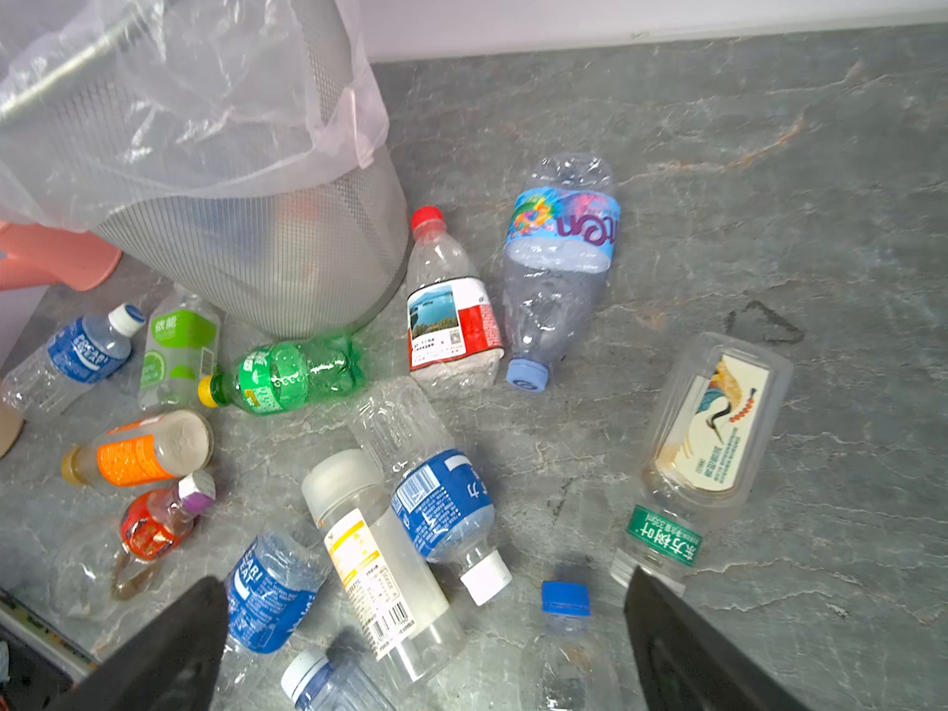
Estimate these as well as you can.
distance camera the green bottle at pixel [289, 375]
It's about 36.7 cm away.
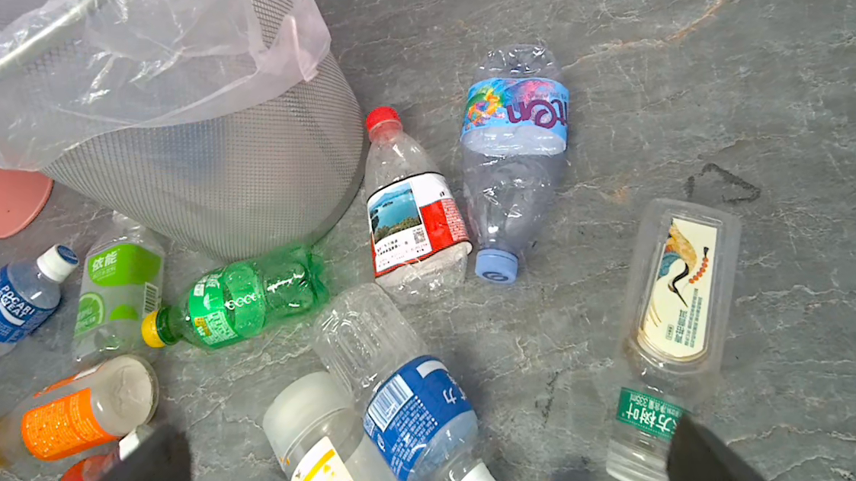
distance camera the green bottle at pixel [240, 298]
It's about 40.5 cm away.
